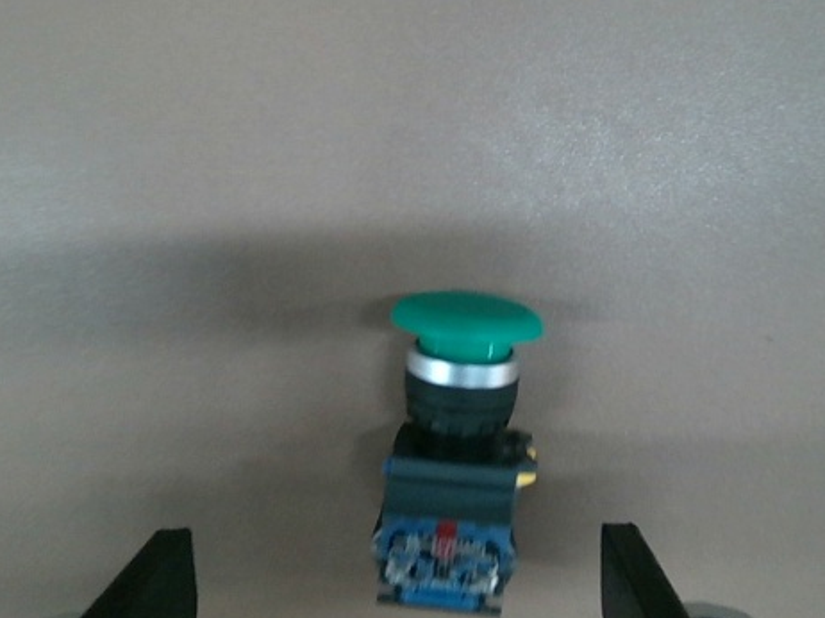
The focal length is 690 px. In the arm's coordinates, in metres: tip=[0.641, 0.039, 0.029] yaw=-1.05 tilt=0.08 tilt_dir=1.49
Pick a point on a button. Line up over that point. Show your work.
Button: at (458, 443)
Spot straight below the gripper: (402, 521)
Error right in the image ≈ 0.013 m
Error up in the image ≈ 0.019 m
Image right, in the arm's axes = (cos(yaw), sin(yaw)) = (cos(-1.05), sin(-1.05)) = (0.498, -0.867)
Image up, in the arm's axes = (-sin(yaw), cos(yaw)) = (0.867, 0.498)
Move = error right × image right + error up × image up = 0.013 × (0.498, -0.867) + 0.019 × (0.867, 0.498) = (0.023, -0.002) m
Target = tip + move = (0.641, 0.039) + (0.023, -0.002) = (0.664, 0.037) m
Length of the move = √(0.023² + (-0.002)²) = 0.023 m
Lined up before moving (within 0.02 m)? 0.023 ≥ 0.02, so no
